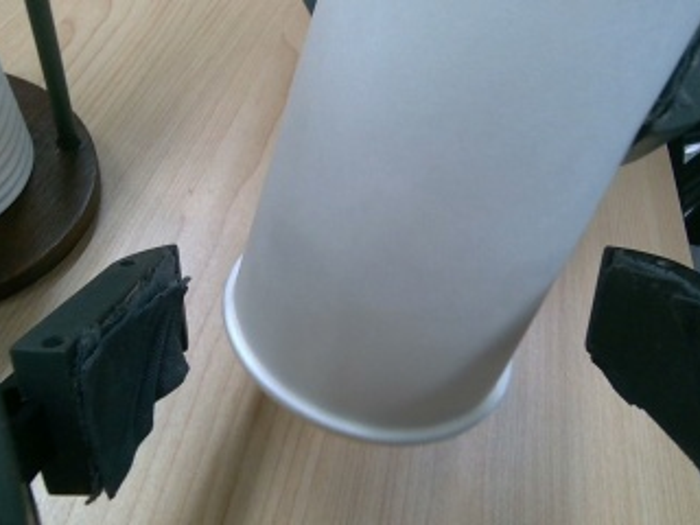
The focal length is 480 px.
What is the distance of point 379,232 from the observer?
7.6 centimetres

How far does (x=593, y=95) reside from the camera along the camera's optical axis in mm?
65

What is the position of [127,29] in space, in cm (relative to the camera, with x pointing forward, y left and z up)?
(23.7, 11.4, 11.9)

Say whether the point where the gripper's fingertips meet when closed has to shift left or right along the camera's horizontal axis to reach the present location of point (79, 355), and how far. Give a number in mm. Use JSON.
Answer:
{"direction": "left", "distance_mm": 43}

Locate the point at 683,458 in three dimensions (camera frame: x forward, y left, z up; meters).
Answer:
(0.197, -0.137, -0.080)

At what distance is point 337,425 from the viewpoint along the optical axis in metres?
0.10

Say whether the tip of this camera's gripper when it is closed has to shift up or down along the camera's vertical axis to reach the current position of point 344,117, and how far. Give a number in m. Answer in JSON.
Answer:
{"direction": "up", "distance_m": 0.029}

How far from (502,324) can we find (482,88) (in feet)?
0.14

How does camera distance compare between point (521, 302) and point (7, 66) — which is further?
point (7, 66)

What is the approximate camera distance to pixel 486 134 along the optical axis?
0.219ft

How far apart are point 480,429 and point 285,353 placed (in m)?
0.11

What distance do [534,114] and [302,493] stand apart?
0.13 metres

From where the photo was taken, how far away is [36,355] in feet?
0.19

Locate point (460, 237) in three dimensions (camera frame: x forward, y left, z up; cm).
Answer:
(7.4, -1.7, 0.4)

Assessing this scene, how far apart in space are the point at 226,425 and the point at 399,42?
132 mm

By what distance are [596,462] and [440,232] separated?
16.0cm

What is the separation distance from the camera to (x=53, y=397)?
0.06 metres

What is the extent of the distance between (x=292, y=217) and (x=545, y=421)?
15.3cm

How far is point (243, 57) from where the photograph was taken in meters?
0.25

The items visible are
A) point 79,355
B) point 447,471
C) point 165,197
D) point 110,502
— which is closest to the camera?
point 79,355

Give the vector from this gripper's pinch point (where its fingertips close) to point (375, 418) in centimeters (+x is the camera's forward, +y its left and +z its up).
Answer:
(-1.9, 0.3, -2.5)

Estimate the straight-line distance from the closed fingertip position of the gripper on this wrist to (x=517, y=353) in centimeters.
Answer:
11.3

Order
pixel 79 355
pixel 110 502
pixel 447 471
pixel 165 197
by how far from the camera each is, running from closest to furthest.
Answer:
pixel 79 355 < pixel 110 502 < pixel 447 471 < pixel 165 197

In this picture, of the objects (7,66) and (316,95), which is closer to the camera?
(316,95)

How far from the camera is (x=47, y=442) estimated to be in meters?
0.06

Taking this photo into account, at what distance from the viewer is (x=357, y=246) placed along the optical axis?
0.08 m

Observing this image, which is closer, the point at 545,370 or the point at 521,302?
the point at 521,302
